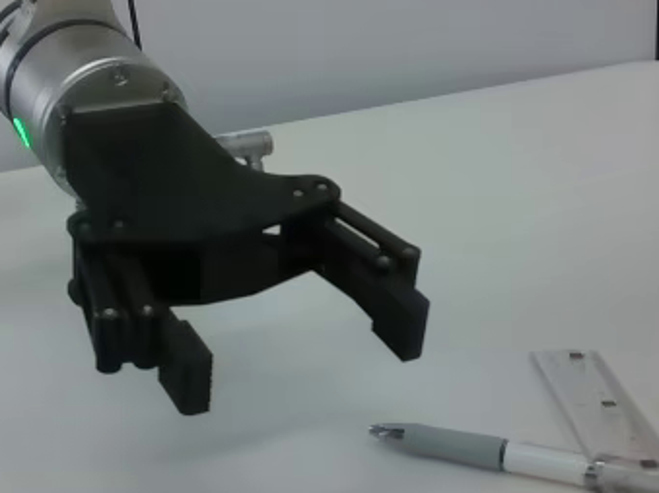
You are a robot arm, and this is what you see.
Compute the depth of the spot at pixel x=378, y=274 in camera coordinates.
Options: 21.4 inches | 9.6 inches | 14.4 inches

14.4 inches

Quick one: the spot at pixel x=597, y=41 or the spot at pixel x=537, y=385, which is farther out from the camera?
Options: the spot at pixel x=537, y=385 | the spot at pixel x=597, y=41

the spot at pixel x=597, y=41

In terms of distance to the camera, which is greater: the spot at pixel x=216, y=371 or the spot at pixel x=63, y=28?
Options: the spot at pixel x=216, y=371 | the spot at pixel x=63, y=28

the spot at pixel x=216, y=371

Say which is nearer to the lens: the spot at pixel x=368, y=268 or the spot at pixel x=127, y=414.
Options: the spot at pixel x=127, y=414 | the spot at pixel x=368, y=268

the spot at pixel x=368, y=268

